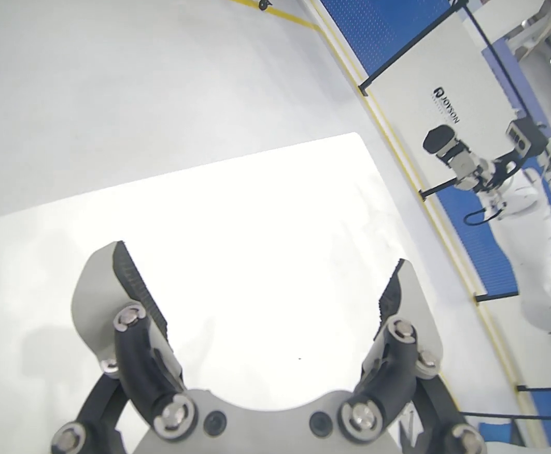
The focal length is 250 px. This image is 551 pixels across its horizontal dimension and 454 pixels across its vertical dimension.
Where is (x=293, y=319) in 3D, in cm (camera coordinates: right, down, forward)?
(2.8, 14.2, 37.1)

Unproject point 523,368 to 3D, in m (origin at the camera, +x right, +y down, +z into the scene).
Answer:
(3.059, 1.723, 2.717)

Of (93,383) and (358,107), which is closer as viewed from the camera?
(93,383)

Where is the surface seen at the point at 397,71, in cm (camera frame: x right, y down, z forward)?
(133.7, -171.2, 280.3)

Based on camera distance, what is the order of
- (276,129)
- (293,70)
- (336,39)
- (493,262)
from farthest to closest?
(336,39) → (493,262) → (293,70) → (276,129)

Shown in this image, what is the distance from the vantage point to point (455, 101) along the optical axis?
2561mm

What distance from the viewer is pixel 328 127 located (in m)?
2.131

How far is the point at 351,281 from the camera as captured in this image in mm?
506

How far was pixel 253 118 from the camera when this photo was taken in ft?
5.032

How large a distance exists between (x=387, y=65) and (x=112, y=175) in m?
3.095

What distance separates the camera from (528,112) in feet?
7.248

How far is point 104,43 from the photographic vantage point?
107.1cm

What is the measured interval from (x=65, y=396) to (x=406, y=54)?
355.7 cm

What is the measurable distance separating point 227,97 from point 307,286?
1.371 metres

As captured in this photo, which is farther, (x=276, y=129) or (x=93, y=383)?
(x=276, y=129)

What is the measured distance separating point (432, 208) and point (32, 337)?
11.643 feet

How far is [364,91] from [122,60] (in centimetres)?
272.1

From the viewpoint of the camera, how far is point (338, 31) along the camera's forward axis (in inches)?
117.87

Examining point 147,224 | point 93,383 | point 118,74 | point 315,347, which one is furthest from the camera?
point 118,74

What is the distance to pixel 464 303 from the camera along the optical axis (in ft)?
8.942

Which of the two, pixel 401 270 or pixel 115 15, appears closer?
pixel 401 270

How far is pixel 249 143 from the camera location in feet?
4.694

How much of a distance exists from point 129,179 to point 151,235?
30.69 inches
